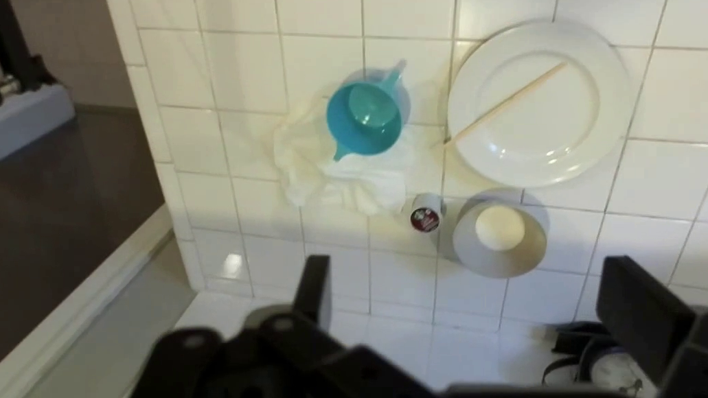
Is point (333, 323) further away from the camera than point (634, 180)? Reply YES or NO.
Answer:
YES
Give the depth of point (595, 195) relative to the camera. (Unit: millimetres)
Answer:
~668 millimeters
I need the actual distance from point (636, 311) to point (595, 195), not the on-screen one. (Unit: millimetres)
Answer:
~590 millimeters
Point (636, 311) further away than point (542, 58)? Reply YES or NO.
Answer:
NO
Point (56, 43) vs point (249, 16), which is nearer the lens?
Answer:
Point (249, 16)
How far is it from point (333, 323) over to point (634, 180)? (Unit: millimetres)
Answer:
~531 millimeters
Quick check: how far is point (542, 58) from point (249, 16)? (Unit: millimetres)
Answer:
~371 millimeters
